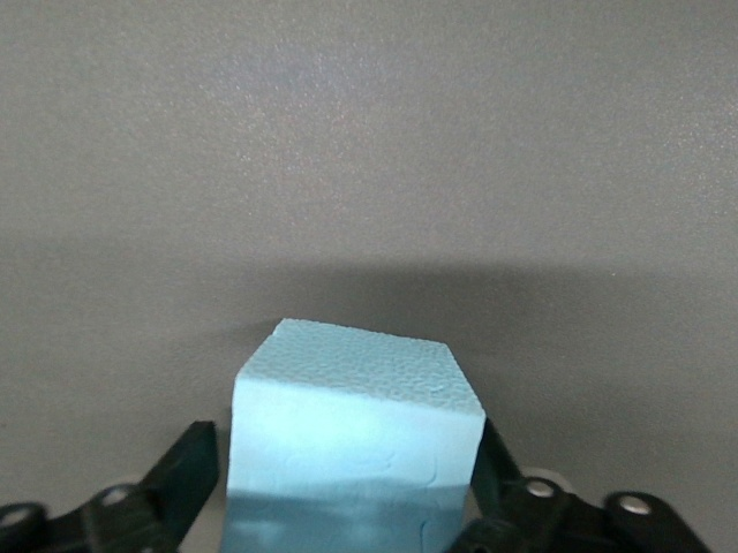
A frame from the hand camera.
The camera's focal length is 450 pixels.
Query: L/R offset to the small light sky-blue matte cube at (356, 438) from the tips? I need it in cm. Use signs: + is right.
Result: +0.7
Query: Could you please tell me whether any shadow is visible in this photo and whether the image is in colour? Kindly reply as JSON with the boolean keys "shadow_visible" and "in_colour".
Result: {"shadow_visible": true, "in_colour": true}
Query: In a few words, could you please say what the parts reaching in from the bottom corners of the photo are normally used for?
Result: Gripping and holding objects
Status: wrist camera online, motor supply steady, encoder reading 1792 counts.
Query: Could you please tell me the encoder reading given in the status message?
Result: The encoder reading is 1792 counts.
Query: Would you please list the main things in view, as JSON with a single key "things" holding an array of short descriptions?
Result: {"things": ["light blue block", "black gripper fingers with metal fasteners", "plain grey surface"]}
